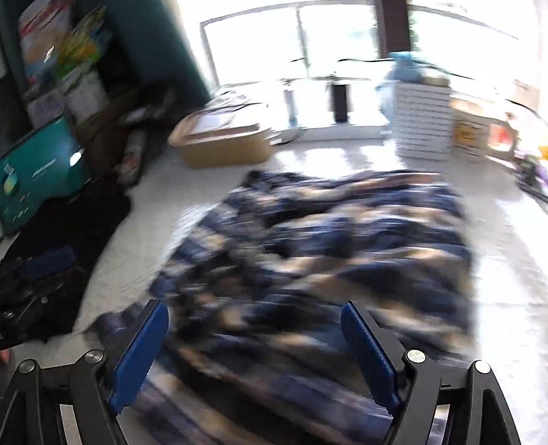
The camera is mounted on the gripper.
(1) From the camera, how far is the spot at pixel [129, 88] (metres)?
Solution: 0.421 m.
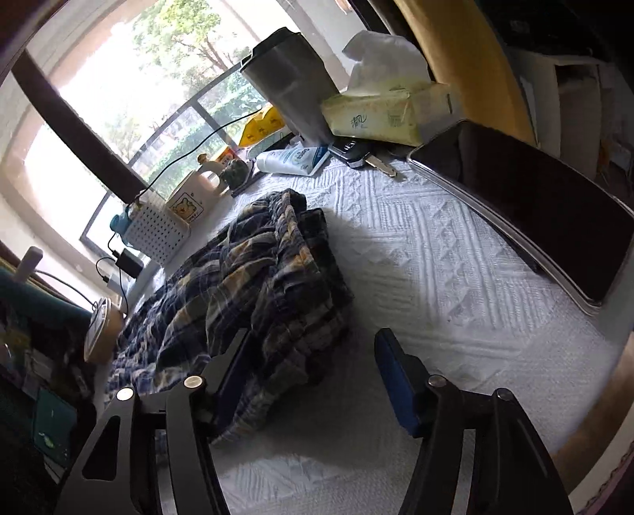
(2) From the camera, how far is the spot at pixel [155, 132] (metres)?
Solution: 1.358 m.
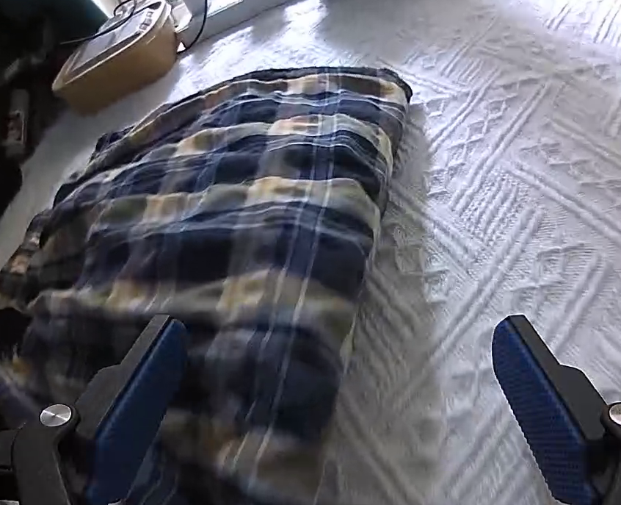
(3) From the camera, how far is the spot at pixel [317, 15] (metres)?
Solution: 0.381 m.
